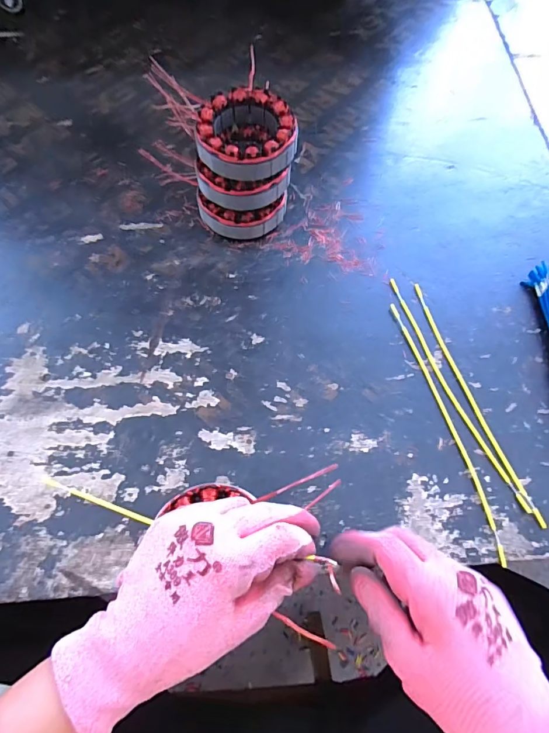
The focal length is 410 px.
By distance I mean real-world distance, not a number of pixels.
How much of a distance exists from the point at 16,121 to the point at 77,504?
43.5 cm

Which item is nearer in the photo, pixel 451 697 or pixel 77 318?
pixel 451 697

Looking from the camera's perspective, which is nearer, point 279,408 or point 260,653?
point 279,408

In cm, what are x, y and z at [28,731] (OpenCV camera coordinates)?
(-12.2, 18.1, 20.5)

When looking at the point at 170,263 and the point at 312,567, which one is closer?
the point at 312,567

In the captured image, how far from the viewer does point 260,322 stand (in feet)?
1.26

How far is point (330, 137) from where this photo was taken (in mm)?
485

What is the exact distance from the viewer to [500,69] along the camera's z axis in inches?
20.87

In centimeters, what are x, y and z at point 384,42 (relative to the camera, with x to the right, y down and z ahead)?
(14.7, -43.1, 55.2)

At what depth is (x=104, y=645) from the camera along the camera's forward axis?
21.7cm

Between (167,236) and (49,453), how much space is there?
0.757 feet

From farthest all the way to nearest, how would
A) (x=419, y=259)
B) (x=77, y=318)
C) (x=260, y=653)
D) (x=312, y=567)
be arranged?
(x=260, y=653) → (x=419, y=259) → (x=77, y=318) → (x=312, y=567)

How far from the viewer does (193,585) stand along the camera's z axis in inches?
8.52

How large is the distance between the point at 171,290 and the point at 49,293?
11.2 centimetres

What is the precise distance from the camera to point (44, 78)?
50.1cm

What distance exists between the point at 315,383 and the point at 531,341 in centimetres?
20.8

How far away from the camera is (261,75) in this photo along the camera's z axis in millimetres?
505

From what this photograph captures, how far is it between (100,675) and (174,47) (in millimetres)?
658

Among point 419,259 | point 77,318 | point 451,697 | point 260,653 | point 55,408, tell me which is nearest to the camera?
point 451,697

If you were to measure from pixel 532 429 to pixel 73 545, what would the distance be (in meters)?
0.38

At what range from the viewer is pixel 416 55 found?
53.9 cm

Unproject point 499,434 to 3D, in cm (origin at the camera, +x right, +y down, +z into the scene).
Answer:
(18.9, 5.7, 34.7)

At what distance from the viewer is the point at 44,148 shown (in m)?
0.45
